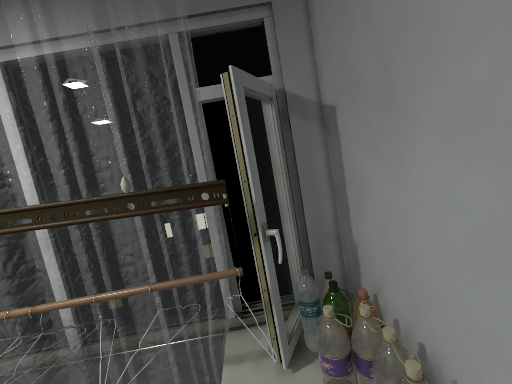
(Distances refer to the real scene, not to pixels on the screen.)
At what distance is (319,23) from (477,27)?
0.779 metres

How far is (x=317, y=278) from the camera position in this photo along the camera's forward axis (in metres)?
1.300

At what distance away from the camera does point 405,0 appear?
548mm

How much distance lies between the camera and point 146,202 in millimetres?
817

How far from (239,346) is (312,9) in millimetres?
1541

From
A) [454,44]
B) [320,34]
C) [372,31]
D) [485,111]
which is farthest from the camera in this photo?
[320,34]

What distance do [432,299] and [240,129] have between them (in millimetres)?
725

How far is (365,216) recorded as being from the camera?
3.094 ft

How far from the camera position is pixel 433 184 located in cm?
56.4

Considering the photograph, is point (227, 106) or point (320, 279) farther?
point (320, 279)

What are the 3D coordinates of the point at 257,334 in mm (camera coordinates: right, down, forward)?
(7, 698, 1254)

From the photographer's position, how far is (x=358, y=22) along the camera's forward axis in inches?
29.55

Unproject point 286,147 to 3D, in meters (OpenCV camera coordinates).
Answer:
(0.147, -0.215, 1.234)

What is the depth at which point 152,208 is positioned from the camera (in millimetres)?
820

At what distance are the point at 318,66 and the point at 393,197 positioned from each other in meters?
0.723

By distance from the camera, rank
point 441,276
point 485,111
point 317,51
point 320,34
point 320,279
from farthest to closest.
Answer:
point 320,279 > point 317,51 > point 320,34 > point 441,276 > point 485,111

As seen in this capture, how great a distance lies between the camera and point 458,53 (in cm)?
44.6

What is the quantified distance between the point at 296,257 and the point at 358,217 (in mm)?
384

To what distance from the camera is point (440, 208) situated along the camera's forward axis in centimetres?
55.6

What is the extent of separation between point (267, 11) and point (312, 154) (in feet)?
2.218

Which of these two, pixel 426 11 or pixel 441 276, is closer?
pixel 426 11

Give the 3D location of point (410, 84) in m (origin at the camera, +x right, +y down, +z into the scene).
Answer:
(0.350, -0.244, 0.580)

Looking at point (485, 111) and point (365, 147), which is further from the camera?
point (365, 147)
